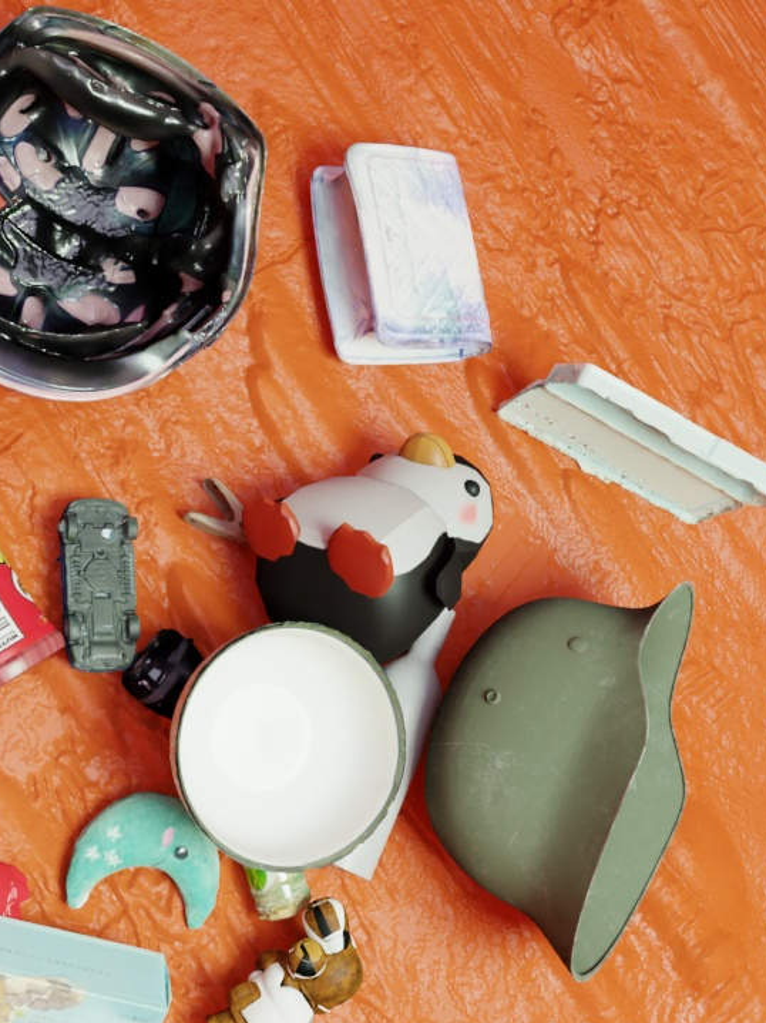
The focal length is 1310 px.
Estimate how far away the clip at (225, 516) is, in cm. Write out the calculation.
Edges: (186, 512), (246, 543)
Actual span ≈ 4.8 cm
Span in the image = sqrt((246 - 186)^2 + (543 - 512)^2) = 68 px
Depth = focal length * actual span / span in the image = 1310 * 4.8 / 68 = 92.5 cm
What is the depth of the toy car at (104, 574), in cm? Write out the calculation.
Edges: (98, 498), (99, 672)
Actual span ≈ 11.8 cm
Span in the image = sqrt((99 - 98)^2 + (672 - 498)^2) = 174 px
Depth = focal length * actual span / span in the image = 1310 * 11.8 / 174 = 88.8 cm
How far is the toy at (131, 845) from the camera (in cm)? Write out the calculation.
Edges: (70, 860), (219, 860)
Actual span ≈ 10.0 cm
Span in the image = 219 - 70 = 149 px
Depth = focal length * actual span / span in the image = 1310 * 10.0 / 149 = 87.9 cm
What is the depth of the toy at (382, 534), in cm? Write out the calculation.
Edges: (259, 594), (492, 496)
Actual span ≈ 17.6 cm
Span in the image = sqrt((492 - 259)^2 + (594 - 496)^2) = 253 px
Depth = focal length * actual span / span in the image = 1310 * 17.6 / 253 = 91.1 cm
